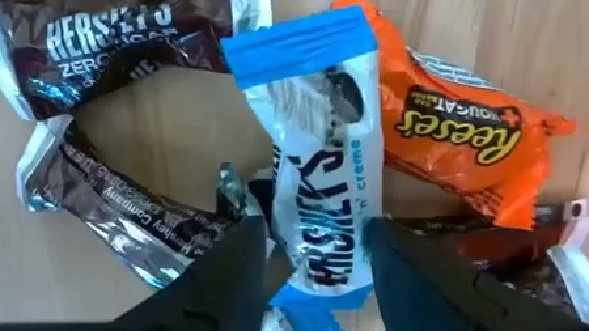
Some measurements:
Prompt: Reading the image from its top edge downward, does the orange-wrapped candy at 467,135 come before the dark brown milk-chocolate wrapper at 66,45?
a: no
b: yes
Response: a

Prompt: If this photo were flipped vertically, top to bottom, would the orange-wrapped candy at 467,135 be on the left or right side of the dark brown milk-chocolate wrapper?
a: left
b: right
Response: b

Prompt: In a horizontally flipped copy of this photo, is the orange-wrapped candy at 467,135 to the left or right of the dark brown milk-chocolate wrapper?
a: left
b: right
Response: a

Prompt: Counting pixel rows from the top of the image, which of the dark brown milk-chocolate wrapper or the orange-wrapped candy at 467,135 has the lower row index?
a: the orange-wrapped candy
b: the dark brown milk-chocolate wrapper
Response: b

